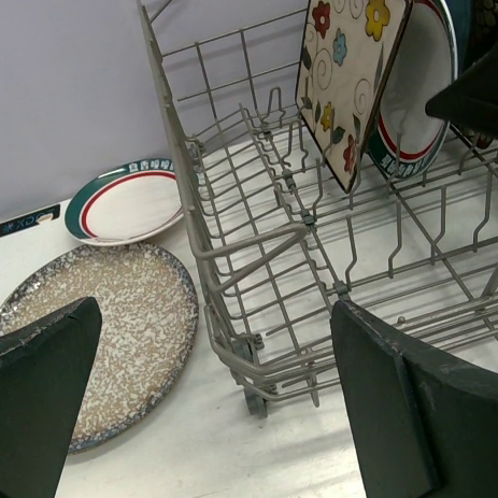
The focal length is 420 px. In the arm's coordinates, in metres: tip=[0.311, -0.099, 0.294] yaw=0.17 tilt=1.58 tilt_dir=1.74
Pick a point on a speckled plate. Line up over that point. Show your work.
Speckled plate: pixel (142, 288)
Spot straight below the gripper: (290, 486)
Offset right in the image ≈ -0.164 m
Offset up in the image ≈ 0.226 m
Image right, in the arm's axes = (cos(yaw), sin(yaw)) = (cos(0.17), sin(0.17)) = (0.986, 0.169)
Image up, in the arm's axes = (-sin(yaw), cos(yaw)) = (-0.169, 0.986)
Move = offset right × image right + offset up × image up = -0.164 × (0.986, 0.169) + 0.226 × (-0.169, 0.986) = (-0.200, 0.195) m
Target = tip + move = (0.311, -0.099) + (-0.200, 0.195) = (0.111, 0.096) m
Length of the move = √((-0.200)² + 0.195²) = 0.279 m
Lined up already (within 0.02 m)? 0.279 ≥ 0.02, so no
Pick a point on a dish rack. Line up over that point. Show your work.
Dish rack: pixel (445, 252)
Spot straight below the gripper: (290, 486)
Offset right in the image ≈ 0.190 m
Offset up in the image ≈ 0.219 m
Image right, in the arm's axes = (cos(yaw), sin(yaw)) = (cos(0.17), sin(0.17)) = (0.986, 0.169)
Image up, in the arm's axes = (-sin(yaw), cos(yaw)) = (-0.169, 0.986)
Move = offset right × image right + offset up × image up = 0.190 × (0.986, 0.169) + 0.219 × (-0.169, 0.986) = (0.150, 0.248) m
Target = tip + move = (0.311, -0.099) + (0.150, 0.248) = (0.461, 0.149) m
Length of the move = √(0.150² + 0.248²) = 0.290 m
Lined up already (within 0.02 m)? 0.290 ≥ 0.02, so no
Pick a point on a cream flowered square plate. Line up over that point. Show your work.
Cream flowered square plate: pixel (352, 36)
Spot straight below the gripper: (290, 486)
Offset right in the image ≈ 0.115 m
Offset up in the image ≈ 0.376 m
Image right, in the arm's axes = (cos(yaw), sin(yaw)) = (cos(0.17), sin(0.17)) = (0.986, 0.169)
Image up, in the arm's axes = (-sin(yaw), cos(yaw)) = (-0.169, 0.986)
Move = offset right × image right + offset up × image up = 0.115 × (0.986, 0.169) + 0.376 × (-0.169, 0.986) = (0.050, 0.390) m
Target = tip + move = (0.311, -0.099) + (0.050, 0.390) = (0.361, 0.291) m
Length of the move = √(0.050² + 0.390²) = 0.393 m
Lined up already (within 0.02 m)? 0.393 ≥ 0.02, so no
